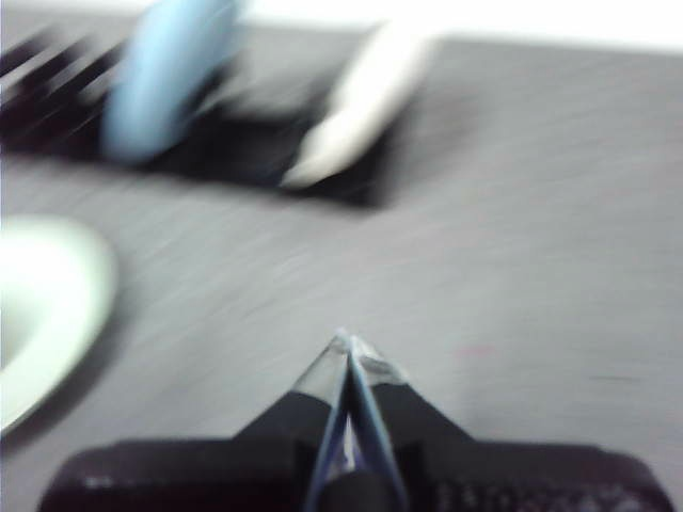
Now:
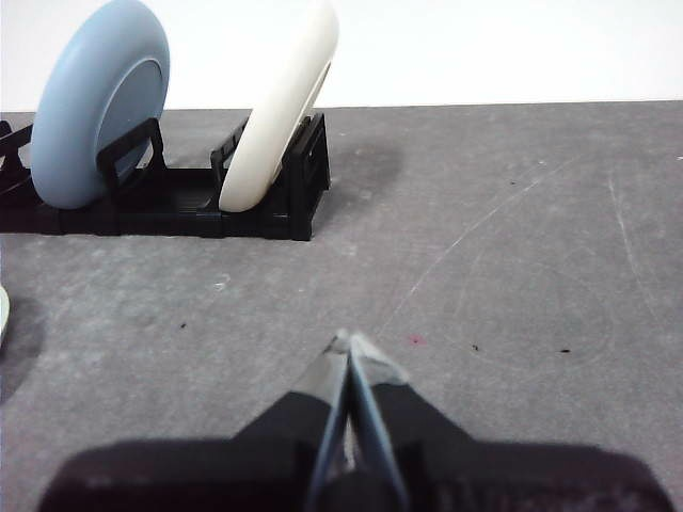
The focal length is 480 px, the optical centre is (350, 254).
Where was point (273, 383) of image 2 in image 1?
hidden
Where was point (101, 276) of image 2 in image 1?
[186, 230]
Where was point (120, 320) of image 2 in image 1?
[206, 284]
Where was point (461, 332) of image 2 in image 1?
[536, 344]
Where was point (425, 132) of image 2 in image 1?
[517, 73]
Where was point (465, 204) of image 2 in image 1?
[555, 181]
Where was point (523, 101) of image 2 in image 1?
[634, 38]
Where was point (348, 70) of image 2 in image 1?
out of view
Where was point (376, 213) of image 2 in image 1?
[457, 183]
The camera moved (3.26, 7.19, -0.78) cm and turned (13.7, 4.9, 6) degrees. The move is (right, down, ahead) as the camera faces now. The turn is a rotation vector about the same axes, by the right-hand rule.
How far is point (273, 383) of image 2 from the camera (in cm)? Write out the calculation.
In image 1: hidden, so can't triangulate
Depth by eye ≈ 28.5 cm
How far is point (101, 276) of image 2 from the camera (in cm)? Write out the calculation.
In image 1: (186, 230)
Lens distortion: small
Without the rotation = (186, 230) rotated by (-13.7, -4.9, -6) degrees = (139, 368)
Disparity in y = 368 − 276 = 92 px
Pixels from centre = 368 − 254 = 114 px
Depth = (focal length × move down − pixels from centre × move ahead) ÷ disparity = (480 × 7.19 − 114 × (-0.78)) ÷ 92 = (3451.2 − (-88.92)) ÷ 92 = 3540.12 ÷ 92 = 38.5 cm
